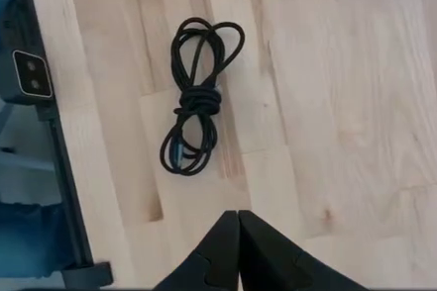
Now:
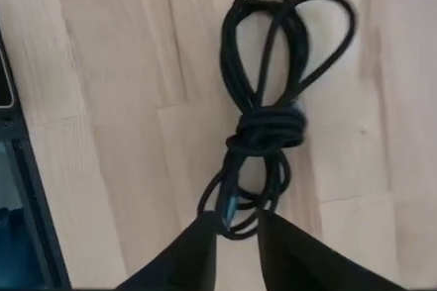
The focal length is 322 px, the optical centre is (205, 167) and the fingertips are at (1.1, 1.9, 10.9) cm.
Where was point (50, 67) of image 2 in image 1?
[73, 73]
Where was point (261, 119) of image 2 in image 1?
[192, 92]
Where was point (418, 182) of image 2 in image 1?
[305, 138]
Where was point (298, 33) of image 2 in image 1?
[216, 43]
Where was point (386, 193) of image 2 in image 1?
[285, 146]
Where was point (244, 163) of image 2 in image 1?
[186, 121]
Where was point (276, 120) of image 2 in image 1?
[202, 93]
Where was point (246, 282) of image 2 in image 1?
[197, 216]
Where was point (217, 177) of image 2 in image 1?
[170, 133]
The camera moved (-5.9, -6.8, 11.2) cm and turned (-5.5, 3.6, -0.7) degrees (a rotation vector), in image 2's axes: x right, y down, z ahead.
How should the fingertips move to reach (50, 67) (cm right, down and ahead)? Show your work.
Same point in image 1: (73, 73)
Lens distortion: small
Without the rotation = (73, 73) rotated by (5.5, -3.6, 0.7) degrees = (45, 33)
Parallax in y = 33 − 67 = -34 px
Pixels from centre = 33 − 167 = -134 px
Depth = (focal length × move down − pixels from centre × move ahead) / parallax = (322 × (-6.8) − (-134) × 11.2) / (-34) = (-2189.6 − (-1500.8)) / (-34) = -688.8 / (-34) = 20.3 cm
Right of the camera = (x − centre x) × depth / focal length = (50 − 205) × 20.3 / 322 = -9.8 cm
Down from the camera = (y − centre y) × depth / focal length = (67 − 167) × 20.3 / 322 = -6.3 cm
From the fingertips = (right, down, depth) − fingertips = (-9.8, -6.3, 20.3) − (1.1, 1.9, 10.9) = (-10.9, -8.2, 9.4) cm
Between the fingers? no
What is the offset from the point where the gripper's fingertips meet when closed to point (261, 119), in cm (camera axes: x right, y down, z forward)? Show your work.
Same point in image 1: (192, 92)
Lens distortion: small
Without the rotation = (192, 92) rotated by (5.5, -3.6, 0.7) degrees = (172, 58)
Parallax in x = 172 − 261 = -89 px
Pixels from centre = 172 − 205 = -33 px
Depth = (focal length × move right − pixels from centre × move ahead) / parallax = (322 × (-5.9) − (-33) × 11.2) / (-89) = (-1899.8 − (-369.6)) / (-89) = -1530.2 / (-89) = 17.2 cm
Right of the camera = (x − centre x) × depth / focal length = (261 − 205) × 17.2 / 322 = 3.0 cm
Down from the camera = (y − centre y) × depth / focal length = (119 − 167) × 17.2 / 322 = -2.6 cm
From the fingertips = (right, down, depth) − fingertips = (3.0, -2.6, 17.2) − (1.1, 1.9, 10.9) = (1.9, -4.5, 6.3) cm
Between the fingers? no
